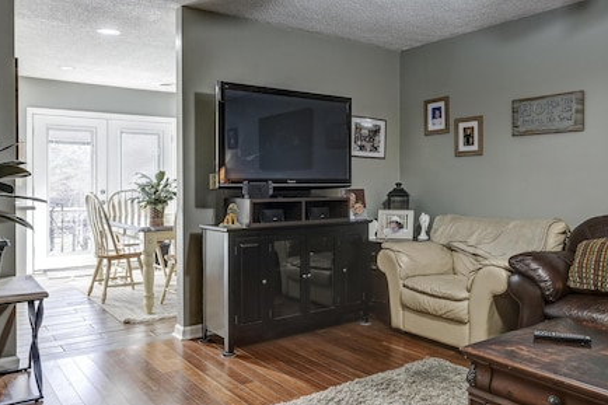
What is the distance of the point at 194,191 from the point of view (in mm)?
3976

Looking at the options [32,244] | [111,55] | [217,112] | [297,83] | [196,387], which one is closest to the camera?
[196,387]

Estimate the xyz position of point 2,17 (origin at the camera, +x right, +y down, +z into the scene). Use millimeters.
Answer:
(-1825, -1120, 3243)

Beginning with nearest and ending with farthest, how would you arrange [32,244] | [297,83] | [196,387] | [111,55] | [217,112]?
1. [196,387]
2. [217,112]
3. [297,83]
4. [111,55]
5. [32,244]

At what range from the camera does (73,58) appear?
5.51 metres

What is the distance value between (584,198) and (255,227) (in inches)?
93.1

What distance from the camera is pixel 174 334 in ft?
13.3

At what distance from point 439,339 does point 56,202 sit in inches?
202

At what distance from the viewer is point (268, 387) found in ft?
9.75

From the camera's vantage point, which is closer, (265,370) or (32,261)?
(265,370)

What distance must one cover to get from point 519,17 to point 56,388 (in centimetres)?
410

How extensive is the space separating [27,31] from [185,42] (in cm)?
166

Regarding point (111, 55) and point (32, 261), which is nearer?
point (111, 55)

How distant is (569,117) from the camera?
382cm

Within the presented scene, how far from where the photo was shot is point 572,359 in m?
1.90

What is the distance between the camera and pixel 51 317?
4581 millimetres

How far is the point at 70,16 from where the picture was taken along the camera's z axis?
4.16 meters

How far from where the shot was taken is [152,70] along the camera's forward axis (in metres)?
6.10

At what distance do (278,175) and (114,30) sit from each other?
1945 mm

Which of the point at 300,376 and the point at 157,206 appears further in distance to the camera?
the point at 157,206

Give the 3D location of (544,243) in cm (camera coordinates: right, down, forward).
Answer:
(169, 29, 369)

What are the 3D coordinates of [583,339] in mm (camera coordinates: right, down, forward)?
(1107, 543, 2072)

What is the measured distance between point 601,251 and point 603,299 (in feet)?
0.97
